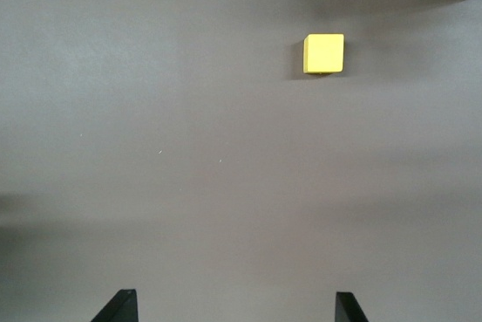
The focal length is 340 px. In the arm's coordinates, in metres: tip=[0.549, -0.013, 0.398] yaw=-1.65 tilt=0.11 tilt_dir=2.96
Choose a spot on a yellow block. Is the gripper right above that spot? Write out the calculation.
Yellow block: at (324, 53)
Going straight down, the gripper lands at: (255, 160)
Offset right in the picture ≈ 0.101 m
Offset up in the picture ≈ 0.158 m
Picture right, in the arm's axes = (cos(yaw), sin(yaw)) = (cos(-1.65), sin(-1.65)) = (-0.079, -0.997)
Picture up, in the arm's axes = (-sin(yaw), cos(yaw)) = (0.997, -0.079)
Move = offset right × picture right + offset up × picture up = 0.101 × (-0.079, -0.997) + 0.158 × (0.997, -0.079) = (0.150, -0.113) m
New position = tip + move = (0.549, -0.013) + (0.150, -0.113) = (0.699, -0.126) m
Distance to move = √(0.150² + (-0.113)²) = 0.188 m
Lined up (within 0.02 m)? 0.188 ≥ 0.02, so no
